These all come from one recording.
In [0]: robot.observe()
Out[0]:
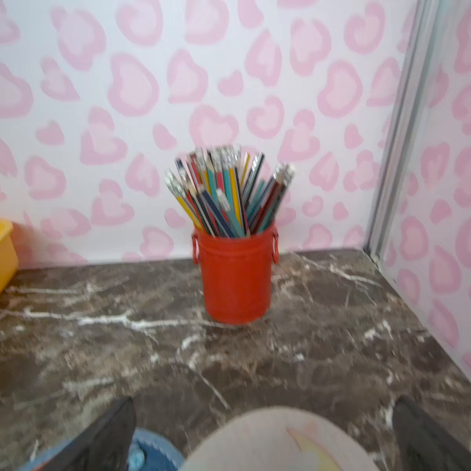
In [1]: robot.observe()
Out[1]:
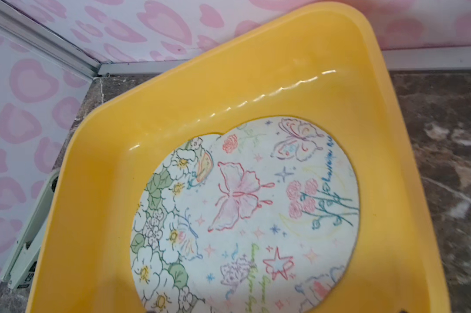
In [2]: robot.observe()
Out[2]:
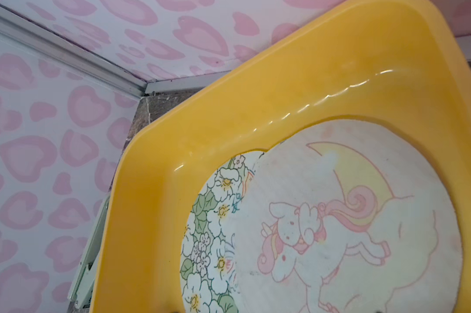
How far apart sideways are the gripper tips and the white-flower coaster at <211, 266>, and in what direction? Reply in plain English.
Seen from the wrist camera, the white-flower coaster at <211, 266> is offset from the fingertips by 61 millimetres to the left.
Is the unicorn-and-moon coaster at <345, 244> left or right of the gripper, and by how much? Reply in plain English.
In the left-right direction, the unicorn-and-moon coaster at <345, 244> is displaced from the claw by 52 millimetres to the right.
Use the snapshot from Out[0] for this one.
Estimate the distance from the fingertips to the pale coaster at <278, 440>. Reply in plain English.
The pale coaster at <278, 440> lies roughly 173 millimetres from the fingertips.
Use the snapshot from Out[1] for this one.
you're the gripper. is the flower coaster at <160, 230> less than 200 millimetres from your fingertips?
nope
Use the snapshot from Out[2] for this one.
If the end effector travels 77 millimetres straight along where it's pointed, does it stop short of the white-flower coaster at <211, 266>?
yep
